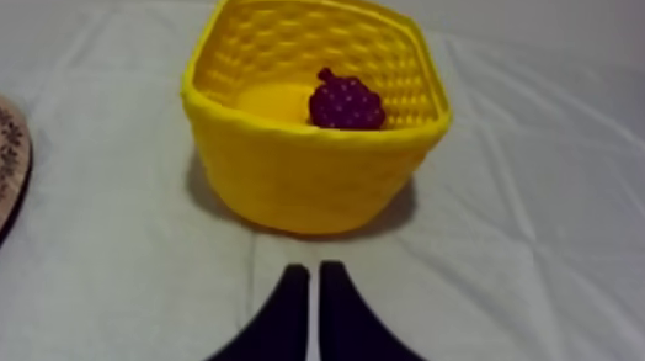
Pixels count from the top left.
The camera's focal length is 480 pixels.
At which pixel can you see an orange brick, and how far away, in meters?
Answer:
The camera can't see the orange brick from here.
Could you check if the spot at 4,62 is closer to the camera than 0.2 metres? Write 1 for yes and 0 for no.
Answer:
0
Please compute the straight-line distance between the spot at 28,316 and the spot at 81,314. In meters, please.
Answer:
0.038 metres
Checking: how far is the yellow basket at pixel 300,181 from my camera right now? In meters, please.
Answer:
0.299 metres
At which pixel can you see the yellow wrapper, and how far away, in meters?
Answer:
I'd need a view that shows the yellow wrapper, and this one doesn't.
